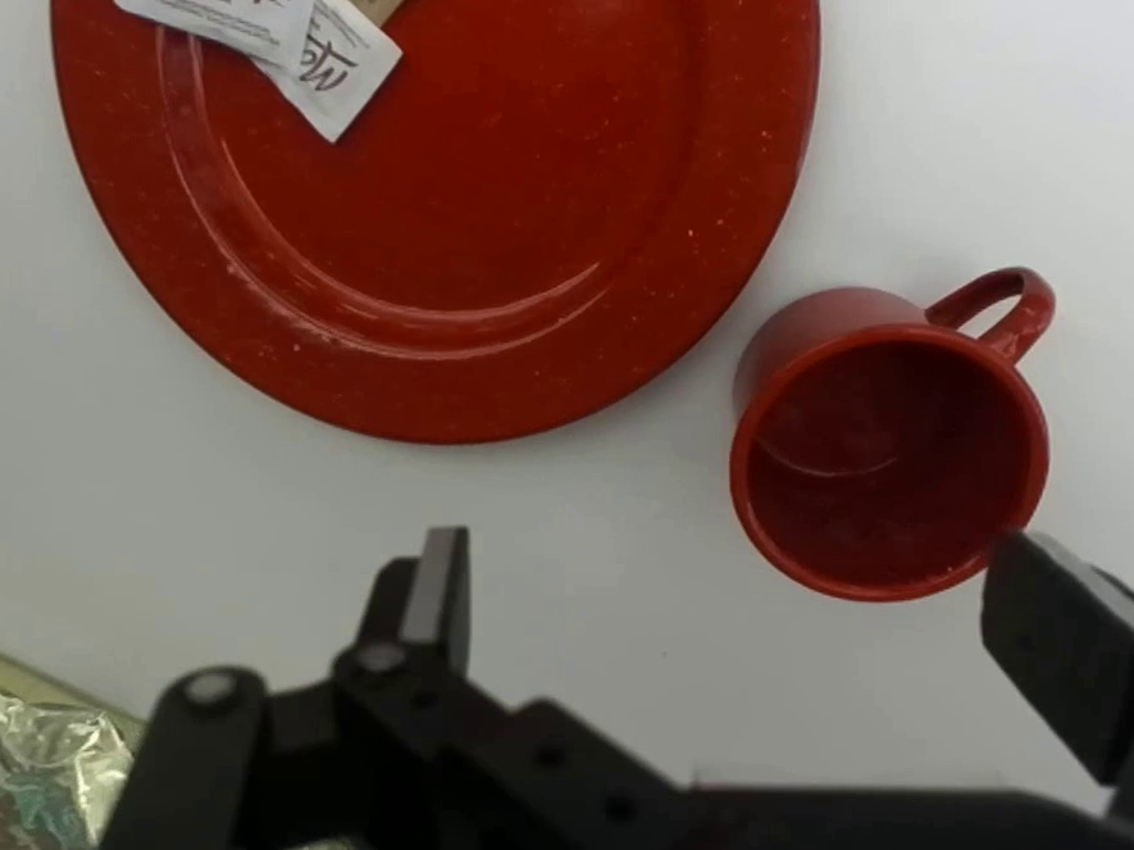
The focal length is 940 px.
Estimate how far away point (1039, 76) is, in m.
0.31
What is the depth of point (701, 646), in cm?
42.0
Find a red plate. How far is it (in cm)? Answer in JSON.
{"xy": [445, 273], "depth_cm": 36.2}
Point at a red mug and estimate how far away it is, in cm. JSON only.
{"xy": [888, 440], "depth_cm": 36.5}
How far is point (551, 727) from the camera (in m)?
0.10
